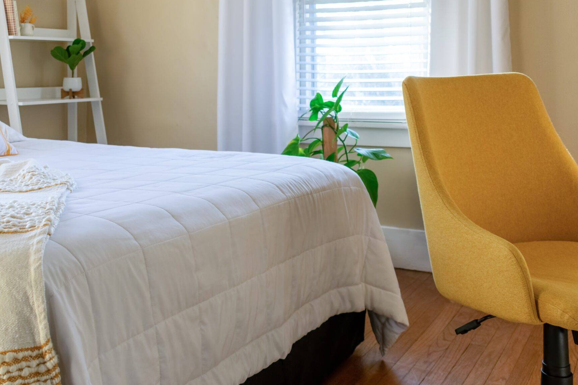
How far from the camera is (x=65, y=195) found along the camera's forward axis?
1.56 meters

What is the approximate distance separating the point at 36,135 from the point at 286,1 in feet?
5.44

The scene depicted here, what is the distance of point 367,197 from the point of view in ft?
7.54

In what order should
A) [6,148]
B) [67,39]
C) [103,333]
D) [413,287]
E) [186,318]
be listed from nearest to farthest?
[103,333]
[186,318]
[6,148]
[413,287]
[67,39]

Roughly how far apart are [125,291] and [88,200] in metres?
0.38

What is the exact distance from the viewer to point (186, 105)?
13.1 ft

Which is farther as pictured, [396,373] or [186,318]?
[396,373]

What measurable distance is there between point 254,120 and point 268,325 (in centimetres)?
196

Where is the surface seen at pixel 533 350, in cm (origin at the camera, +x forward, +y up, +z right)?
(241, -55, 85)

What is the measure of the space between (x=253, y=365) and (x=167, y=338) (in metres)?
0.38

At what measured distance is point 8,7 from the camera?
11.2 ft

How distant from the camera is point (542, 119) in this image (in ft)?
6.61

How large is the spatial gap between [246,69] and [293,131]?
0.40 m

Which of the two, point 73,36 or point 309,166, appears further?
point 73,36

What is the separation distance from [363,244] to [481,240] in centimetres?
74

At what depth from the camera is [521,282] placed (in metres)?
1.44

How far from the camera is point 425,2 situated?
10.8 feet

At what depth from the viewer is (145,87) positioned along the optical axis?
409 centimetres

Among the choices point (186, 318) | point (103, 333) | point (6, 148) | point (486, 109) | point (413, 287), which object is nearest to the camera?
point (103, 333)

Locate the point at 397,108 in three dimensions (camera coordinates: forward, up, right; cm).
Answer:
(342, 42, 54)

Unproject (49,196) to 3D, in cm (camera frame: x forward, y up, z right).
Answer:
(150, -1, -53)

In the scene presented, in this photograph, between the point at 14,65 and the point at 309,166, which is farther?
the point at 14,65

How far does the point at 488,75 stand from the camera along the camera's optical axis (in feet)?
6.43
